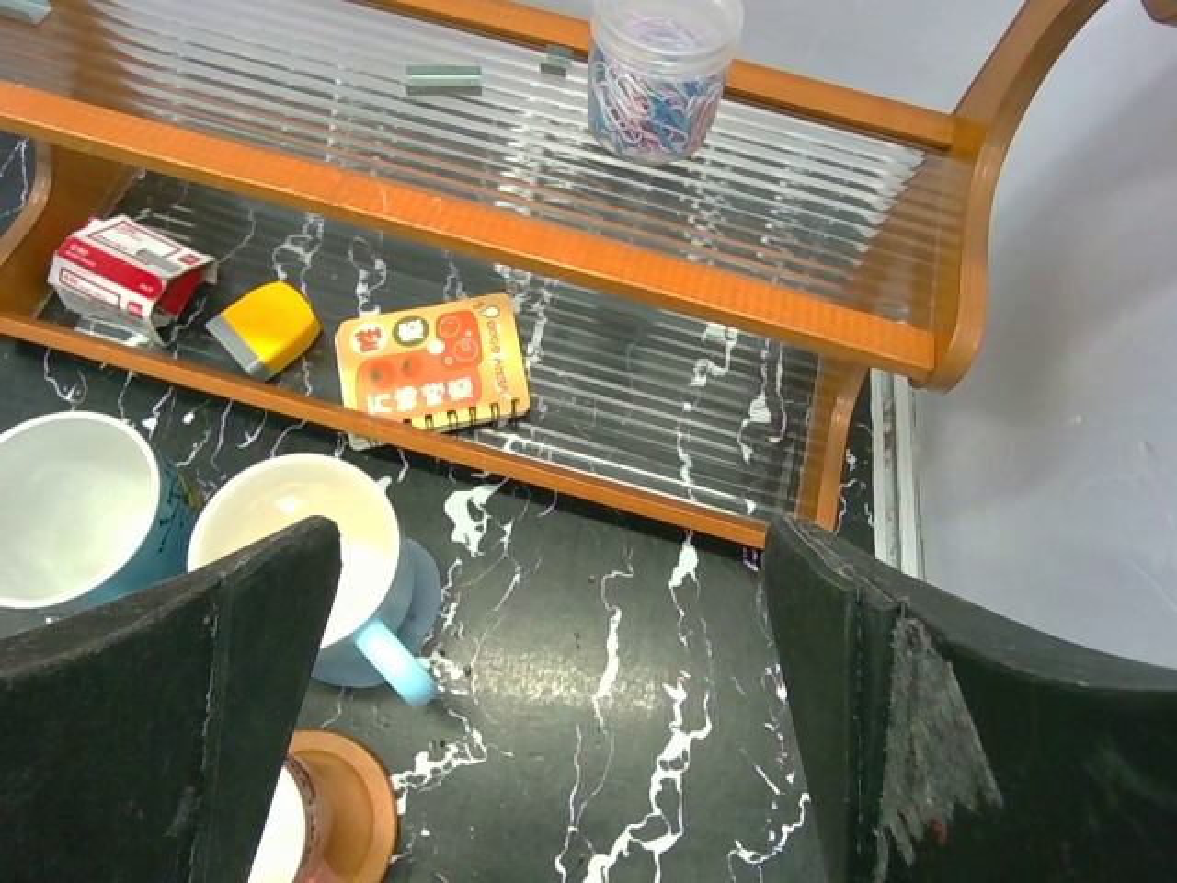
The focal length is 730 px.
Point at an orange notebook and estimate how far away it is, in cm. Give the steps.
Position in the image: (433, 359)
Edges: (340, 385), (523, 354)
Size in pixels = sqrt((523 - 340)^2 + (385 - 354)^2) = 186 px
Actual size ≈ 10.8 cm
Distance = focal length * actual size / size in pixels = 730 * 10.8 / 186 = 42.4 cm
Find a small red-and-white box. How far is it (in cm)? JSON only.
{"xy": [127, 267], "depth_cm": 40.7}
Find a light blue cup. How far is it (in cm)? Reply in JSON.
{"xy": [372, 578], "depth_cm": 29.2}
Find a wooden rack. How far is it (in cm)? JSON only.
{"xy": [554, 241], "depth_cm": 28.8}
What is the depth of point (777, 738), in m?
0.375
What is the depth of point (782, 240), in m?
0.311
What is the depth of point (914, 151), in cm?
33.4
